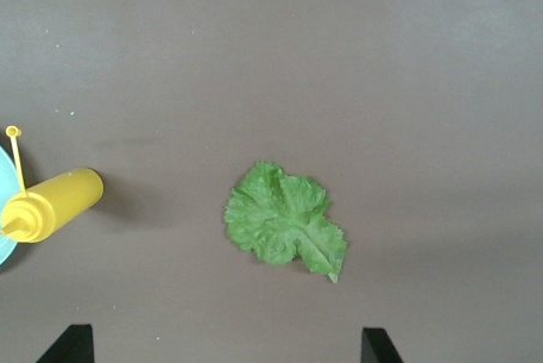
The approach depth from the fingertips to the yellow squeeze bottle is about 24.5 centimeters.
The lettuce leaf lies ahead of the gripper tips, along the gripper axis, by 37.4 centimeters.
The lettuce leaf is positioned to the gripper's right.
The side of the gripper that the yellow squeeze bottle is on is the left.
